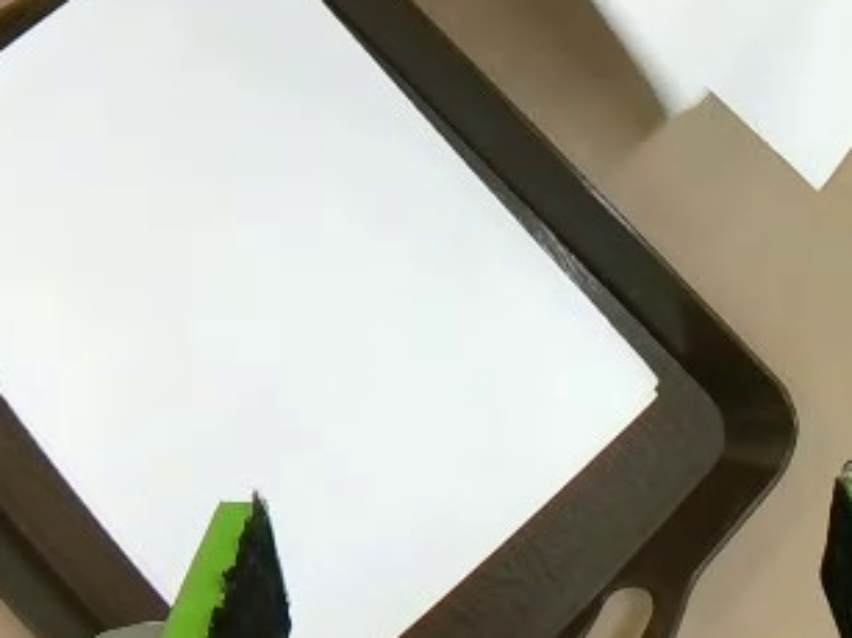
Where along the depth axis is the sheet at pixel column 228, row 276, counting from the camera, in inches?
about 15.8 in
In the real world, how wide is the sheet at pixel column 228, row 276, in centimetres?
about 21.3 cm
